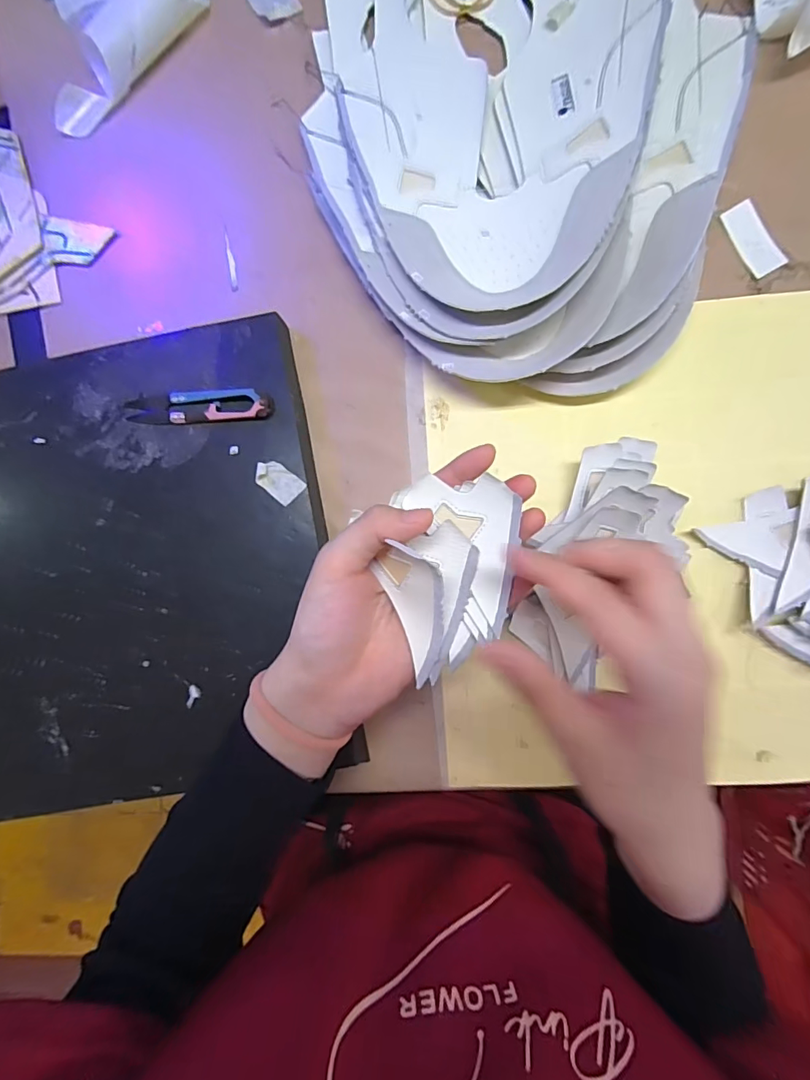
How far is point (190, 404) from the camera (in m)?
0.320
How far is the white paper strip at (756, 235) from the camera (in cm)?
32.5
